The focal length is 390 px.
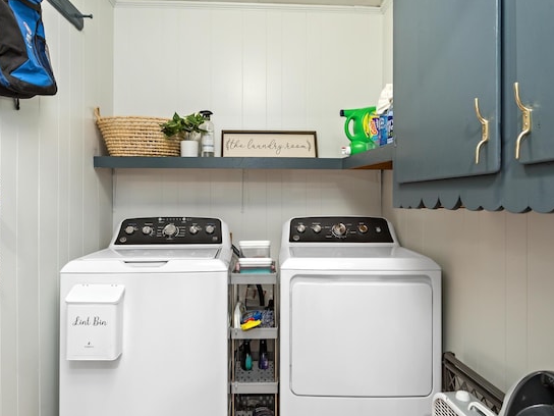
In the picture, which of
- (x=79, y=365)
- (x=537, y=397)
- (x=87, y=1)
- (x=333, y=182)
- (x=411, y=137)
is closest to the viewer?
(x=537, y=397)

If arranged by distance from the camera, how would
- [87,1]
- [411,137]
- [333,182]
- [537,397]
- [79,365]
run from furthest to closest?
[333,182], [87,1], [79,365], [411,137], [537,397]

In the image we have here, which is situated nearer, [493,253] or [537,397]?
[537,397]

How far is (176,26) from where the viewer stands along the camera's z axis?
212 cm

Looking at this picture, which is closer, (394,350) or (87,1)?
(394,350)

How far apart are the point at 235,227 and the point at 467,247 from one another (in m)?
1.20

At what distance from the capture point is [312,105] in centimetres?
217

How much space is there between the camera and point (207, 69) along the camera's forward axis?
2138mm

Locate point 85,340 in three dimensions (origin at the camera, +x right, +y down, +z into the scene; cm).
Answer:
(-63, 44, 127)

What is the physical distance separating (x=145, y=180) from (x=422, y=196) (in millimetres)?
1563

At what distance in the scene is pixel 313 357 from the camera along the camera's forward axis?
55.4 inches

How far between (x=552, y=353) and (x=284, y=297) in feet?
2.63

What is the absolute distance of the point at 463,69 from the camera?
0.81m

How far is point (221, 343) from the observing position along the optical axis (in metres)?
1.37

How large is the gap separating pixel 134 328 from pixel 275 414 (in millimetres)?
644

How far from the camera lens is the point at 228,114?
2149 millimetres

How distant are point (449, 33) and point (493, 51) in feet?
0.59

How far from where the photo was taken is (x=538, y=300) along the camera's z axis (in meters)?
1.01

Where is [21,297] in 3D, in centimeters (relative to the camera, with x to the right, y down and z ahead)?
(-83, 29, 125)

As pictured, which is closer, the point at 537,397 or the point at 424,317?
the point at 537,397

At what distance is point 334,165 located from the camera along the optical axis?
74.7 inches

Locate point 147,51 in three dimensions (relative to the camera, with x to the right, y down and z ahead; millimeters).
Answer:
(-710, -854, 2116)

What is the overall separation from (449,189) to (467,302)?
65 centimetres
